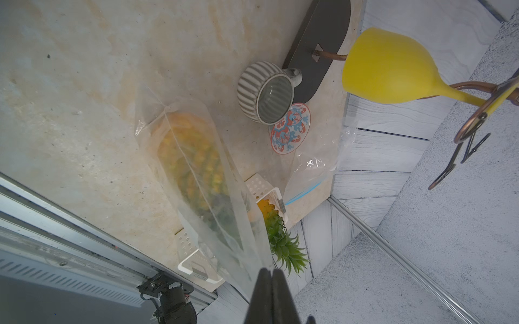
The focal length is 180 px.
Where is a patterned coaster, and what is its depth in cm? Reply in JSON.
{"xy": [290, 127], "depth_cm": 44.6}
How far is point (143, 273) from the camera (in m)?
0.471
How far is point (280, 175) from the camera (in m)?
0.604
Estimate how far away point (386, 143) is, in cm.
58.3
